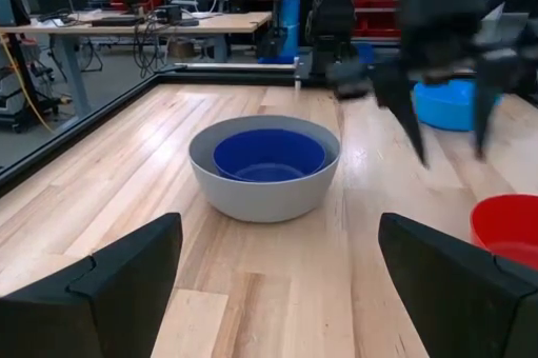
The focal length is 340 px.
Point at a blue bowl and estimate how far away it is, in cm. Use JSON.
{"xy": [262, 154], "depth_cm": 39.9}
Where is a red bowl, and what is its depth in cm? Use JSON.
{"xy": [529, 227], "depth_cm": 29.1}
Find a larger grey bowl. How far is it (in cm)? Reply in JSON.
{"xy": [276, 201], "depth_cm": 31.1}
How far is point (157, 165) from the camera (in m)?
0.444
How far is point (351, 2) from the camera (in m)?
0.600
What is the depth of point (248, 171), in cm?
39.9
